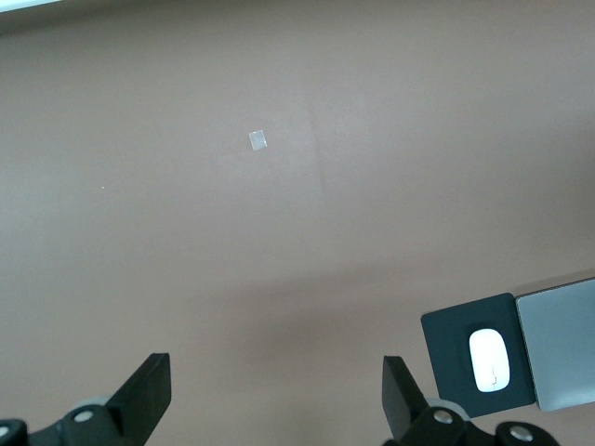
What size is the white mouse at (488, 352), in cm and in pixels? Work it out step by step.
True size ~ 11.2 cm
Endpoints: (484, 328), (495, 390)
Apparent size = sqrt((495 - 484)**2 + (390 - 328)**2) = 63 px
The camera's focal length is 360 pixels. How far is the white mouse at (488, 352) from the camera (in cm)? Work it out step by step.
Distance from the camera = focal length * true size / apparent size = 360 * 11.2 / 63 = 64.0 cm
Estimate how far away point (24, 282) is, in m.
0.633
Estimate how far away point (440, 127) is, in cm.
59.1
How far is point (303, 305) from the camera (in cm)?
62.5
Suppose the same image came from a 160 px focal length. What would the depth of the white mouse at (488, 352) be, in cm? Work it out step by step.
Distance from the camera = focal length * true size / apparent size = 160 * 11.2 / 63 = 28.4 cm
